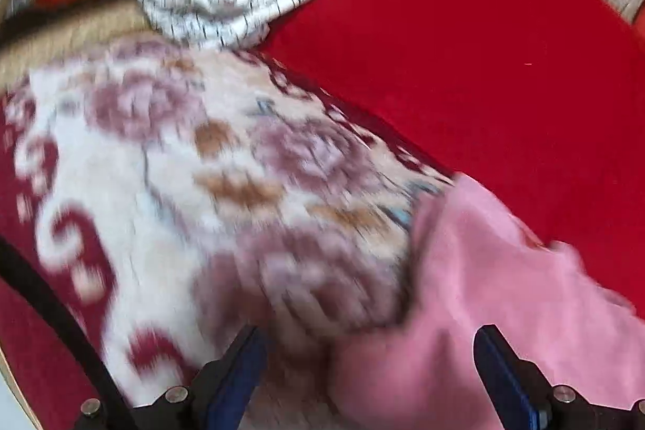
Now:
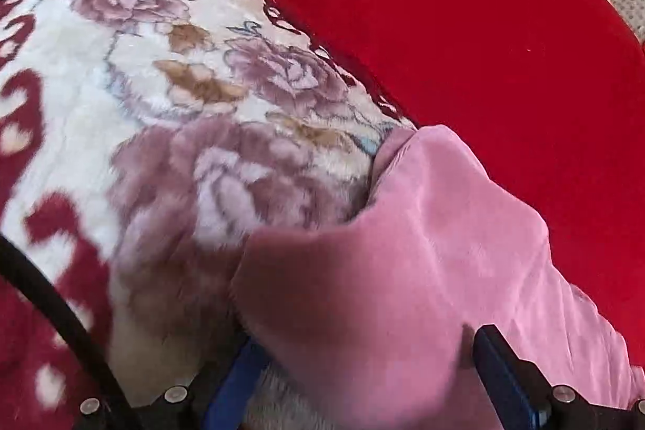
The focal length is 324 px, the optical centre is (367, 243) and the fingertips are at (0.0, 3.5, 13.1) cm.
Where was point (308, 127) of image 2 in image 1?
[346, 211]
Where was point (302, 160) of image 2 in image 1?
[350, 251]
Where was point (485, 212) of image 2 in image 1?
[511, 267]
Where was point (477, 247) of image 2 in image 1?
[508, 305]
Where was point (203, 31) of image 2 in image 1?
[224, 125]
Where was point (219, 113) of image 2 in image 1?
[267, 223]
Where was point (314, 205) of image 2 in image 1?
[371, 297]
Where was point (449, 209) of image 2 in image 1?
[480, 277]
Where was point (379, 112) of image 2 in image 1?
[404, 170]
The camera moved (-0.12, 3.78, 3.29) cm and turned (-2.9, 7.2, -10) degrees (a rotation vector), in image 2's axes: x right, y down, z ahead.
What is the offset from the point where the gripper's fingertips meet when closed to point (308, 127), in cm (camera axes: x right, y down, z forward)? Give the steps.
In image 1: (346, 211)
Lens distortion: too large to triangulate
Depth ≈ 20.9 cm
Right of the camera ≈ -4.1 cm
Down from the camera ≈ -8.0 cm
Offset = (right, down, depth) - fingertips = (-4.1, -8.0, 20.9) - (0.0, 3.5, 13.1) = (-4.1, -11.5, 7.8) cm
Between the fingers? no
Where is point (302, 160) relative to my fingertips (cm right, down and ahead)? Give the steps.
In image 1: (350, 251)
Lens distortion: small
Without the rotation = (350, 251) rotated by (2.9, -7.2, 10) degrees = (309, 228)
Parallax in y = 228 - 160 = 68 px
Pixels from centre = 228 - 243 = -15 px
Depth = (focal length · move down - pixels from centre · move ahead) / parallax = (324 · 3.78 - (-15) · 3.29) / 68 = (1224.72 - (-49.35)) / 68 = 1274.07 / 68 = 18.7 cm
Right of the camera ≈ -3.9 cm
Down from the camera ≈ -5.0 cm
Offset = (right, down, depth) - fingertips = (-3.9, -5.0, 18.7) - (0.0, 3.5, 13.1) = (-3.9, -8.5, 5.6) cm
Between the fingers? no
